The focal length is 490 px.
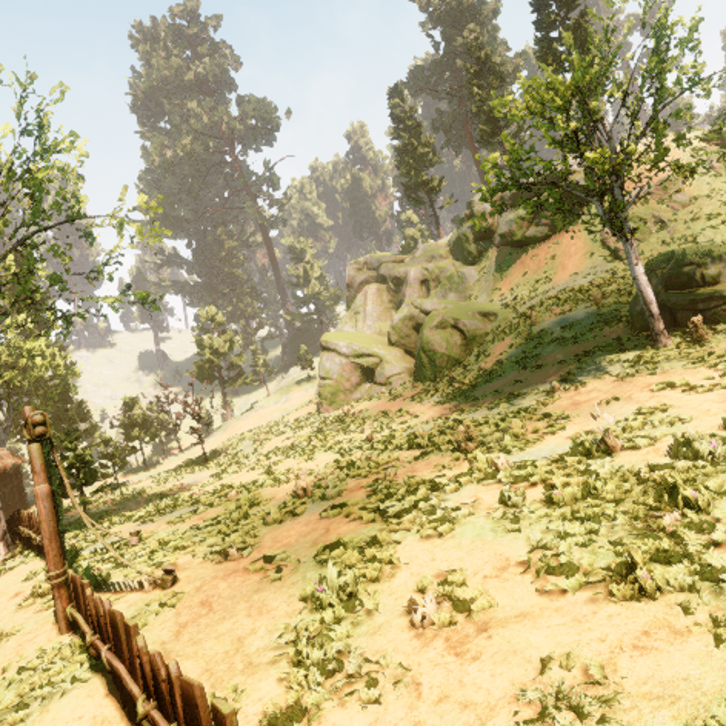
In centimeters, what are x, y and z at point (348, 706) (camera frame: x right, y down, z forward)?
(-16, 347, 531)

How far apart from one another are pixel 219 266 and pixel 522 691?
3075 inches

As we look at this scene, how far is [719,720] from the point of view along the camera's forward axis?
3.71m

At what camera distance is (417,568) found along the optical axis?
25.1ft

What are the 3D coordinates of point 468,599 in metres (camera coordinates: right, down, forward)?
(1.29, 2.89, 6.38)

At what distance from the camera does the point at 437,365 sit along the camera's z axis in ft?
90.1

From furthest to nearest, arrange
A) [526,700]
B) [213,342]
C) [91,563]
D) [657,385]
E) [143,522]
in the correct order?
[213,342] → [143,522] → [657,385] → [91,563] → [526,700]

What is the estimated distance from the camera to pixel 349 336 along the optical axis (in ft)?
112

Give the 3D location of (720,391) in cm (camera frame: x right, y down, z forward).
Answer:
(796, 58, 1129)

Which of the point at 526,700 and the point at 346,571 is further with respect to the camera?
the point at 346,571

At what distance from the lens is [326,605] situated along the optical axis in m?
7.22

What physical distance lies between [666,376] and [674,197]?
19142 mm

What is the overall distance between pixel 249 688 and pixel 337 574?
1991 mm

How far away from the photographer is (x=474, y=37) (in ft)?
149

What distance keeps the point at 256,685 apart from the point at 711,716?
15.1ft

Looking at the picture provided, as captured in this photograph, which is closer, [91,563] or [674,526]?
[674,526]

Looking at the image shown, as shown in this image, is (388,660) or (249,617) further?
(249,617)

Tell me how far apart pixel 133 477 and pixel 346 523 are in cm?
3309

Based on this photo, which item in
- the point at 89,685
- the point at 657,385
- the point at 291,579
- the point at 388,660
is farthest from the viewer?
the point at 657,385

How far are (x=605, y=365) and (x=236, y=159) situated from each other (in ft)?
238

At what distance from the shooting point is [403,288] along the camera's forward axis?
139ft

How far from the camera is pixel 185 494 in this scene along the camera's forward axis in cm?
1947

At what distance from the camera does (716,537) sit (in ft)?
19.2
